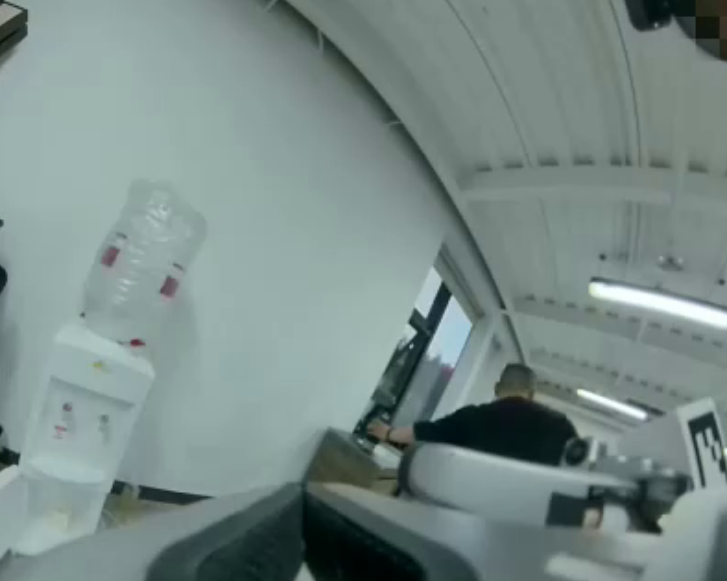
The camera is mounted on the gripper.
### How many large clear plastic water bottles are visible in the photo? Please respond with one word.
One

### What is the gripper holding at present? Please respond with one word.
Nothing

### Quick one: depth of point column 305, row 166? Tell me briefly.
Estimated at 140 cm.

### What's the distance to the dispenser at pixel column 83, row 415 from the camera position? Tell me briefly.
About 43 cm.

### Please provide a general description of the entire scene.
The photo shows a tilted view of an indoor space with a plain pale wall and a white ceiling with beams and lit tube lights. A white water dispenser topped with a clear bottle stands on the left, while a person in a dark top is seen from behind near a window on the right. Parts of the gripper and other pale equipment occupy the bottom of the view.

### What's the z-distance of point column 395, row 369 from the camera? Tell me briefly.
Roughly 267 cm.

